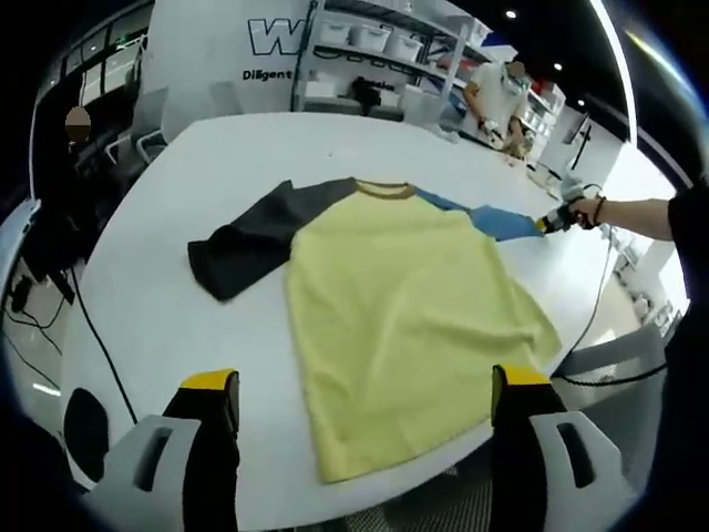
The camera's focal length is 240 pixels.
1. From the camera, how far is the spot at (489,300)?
Approximately 11.0 in.
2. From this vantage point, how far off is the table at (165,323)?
Maybe 6.8 in.
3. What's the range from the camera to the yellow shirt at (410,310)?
Its depth is about 9.6 in.
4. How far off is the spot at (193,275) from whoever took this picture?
Roughly 8.6 in from the viewpoint.
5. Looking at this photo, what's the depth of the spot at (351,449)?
That's 5.6 in.
